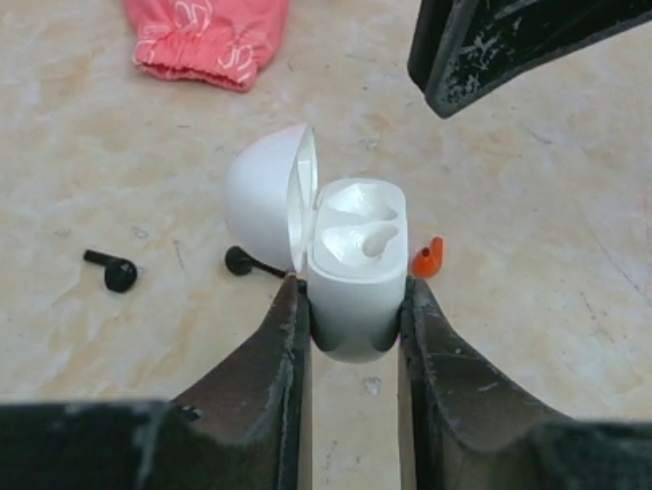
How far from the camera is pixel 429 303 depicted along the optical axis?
0.128 metres

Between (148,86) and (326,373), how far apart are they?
9.41 inches

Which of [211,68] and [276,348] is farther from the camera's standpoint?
[211,68]

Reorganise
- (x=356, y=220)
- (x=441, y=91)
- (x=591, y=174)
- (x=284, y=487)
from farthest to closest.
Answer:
(x=591, y=174) > (x=441, y=91) > (x=356, y=220) > (x=284, y=487)

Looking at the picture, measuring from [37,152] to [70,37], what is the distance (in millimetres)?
123

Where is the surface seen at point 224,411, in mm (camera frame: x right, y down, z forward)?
(-12, 20, 78)

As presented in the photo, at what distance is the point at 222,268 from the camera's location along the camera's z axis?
1.074 ft

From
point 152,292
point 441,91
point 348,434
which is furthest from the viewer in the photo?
point 152,292

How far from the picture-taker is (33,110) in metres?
0.393

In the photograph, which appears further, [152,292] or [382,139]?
[382,139]

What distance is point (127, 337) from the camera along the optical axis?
296 millimetres

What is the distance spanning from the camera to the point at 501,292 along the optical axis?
0.336 metres

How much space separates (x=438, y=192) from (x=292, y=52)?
169mm

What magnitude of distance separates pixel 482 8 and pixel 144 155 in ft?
0.845

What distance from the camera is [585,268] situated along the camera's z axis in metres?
0.354

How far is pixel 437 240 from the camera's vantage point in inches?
13.64

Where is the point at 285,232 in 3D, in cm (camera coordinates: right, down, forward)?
(-0.8, -0.2, 12.2)

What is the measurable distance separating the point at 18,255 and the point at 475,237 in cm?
24.3

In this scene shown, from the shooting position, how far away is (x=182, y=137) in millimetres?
391

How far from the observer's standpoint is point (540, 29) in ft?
0.575

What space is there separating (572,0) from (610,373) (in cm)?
20.6

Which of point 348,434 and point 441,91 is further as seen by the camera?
point 348,434

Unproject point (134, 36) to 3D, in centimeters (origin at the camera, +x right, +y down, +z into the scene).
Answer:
(-14.0, -15.2, 45.8)
